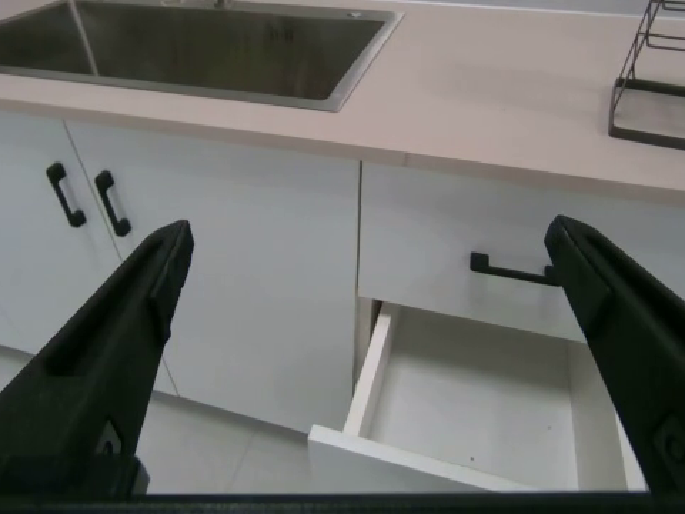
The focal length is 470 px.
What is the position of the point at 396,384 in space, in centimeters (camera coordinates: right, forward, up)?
(8.2, 73.6, -20.1)

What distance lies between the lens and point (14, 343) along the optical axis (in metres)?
1.028

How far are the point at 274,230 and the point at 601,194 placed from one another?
36.9cm

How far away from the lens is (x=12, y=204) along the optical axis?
72.4 cm

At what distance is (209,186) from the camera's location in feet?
1.932

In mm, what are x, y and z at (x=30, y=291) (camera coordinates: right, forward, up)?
(-583, 871, -66)

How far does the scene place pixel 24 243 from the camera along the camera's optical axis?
30.68 inches

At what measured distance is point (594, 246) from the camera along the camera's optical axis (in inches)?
4.65

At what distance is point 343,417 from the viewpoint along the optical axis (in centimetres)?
84.4

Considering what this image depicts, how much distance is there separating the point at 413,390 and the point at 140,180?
1.633ft

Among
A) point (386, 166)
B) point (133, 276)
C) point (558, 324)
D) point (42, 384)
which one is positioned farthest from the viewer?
point (558, 324)

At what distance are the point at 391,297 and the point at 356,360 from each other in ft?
0.518

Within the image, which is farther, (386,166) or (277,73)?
(277,73)

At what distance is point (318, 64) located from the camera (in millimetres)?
877

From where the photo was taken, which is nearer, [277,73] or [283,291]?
[283,291]

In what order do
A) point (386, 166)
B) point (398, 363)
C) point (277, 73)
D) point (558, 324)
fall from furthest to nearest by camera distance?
point (277, 73), point (398, 363), point (558, 324), point (386, 166)

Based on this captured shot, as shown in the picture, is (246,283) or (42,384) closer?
(42,384)

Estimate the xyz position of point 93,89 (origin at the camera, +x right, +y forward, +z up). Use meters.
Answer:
(-0.315, 0.595, 0.211)

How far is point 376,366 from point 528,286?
214mm

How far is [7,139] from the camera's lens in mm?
635

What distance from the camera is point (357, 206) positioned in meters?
0.549

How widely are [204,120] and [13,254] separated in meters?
0.526

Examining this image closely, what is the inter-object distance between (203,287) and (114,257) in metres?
0.151
